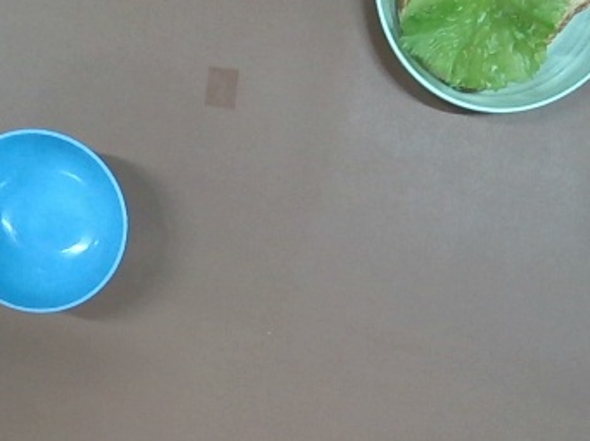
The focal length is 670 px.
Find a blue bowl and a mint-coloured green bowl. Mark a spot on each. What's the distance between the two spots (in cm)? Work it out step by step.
Blue bowl: pixel (37, 211), depth ≈ 54.1 cm
Mint-coloured green bowl: pixel (585, 44), depth ≈ 50.7 cm
Offset across the image ≈ 44.4 cm
Depth offset = 54.1 - 50.7 = 3.4 cm
Straight-line distance = sqrt(offset across the image^2 + depth offset^2) = sqrt(44.4^2 + 3.4^2) = 44.5 cm
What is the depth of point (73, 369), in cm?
57.6
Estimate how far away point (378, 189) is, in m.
0.543
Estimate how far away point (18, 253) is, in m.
0.542
